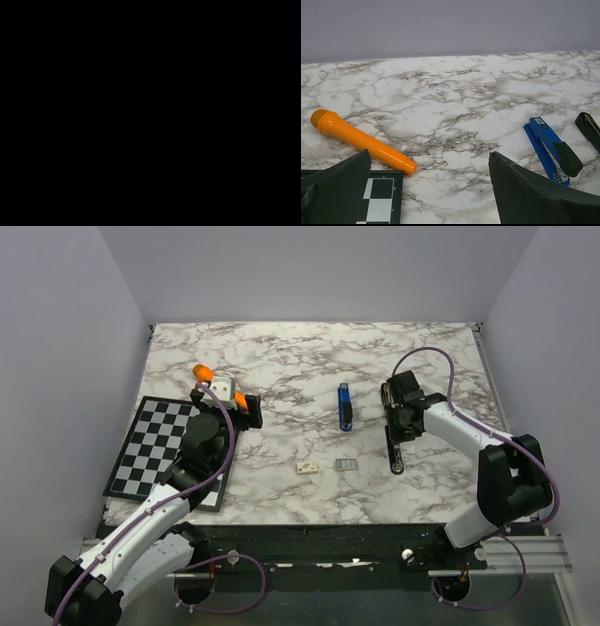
In this image, the depth of the orange marker near (362, 140) is roughly 39.2 cm.
Compared with the jaws, the blue stapler near (551, 152) is off to the right.
The forward distance from the fingertips along the gripper's pointing direction to the blue stapler near (551, 152) is 14.1 cm.
The lateral move that lines the hand up with the orange marker near (362, 140) is 13.5 cm to the left.
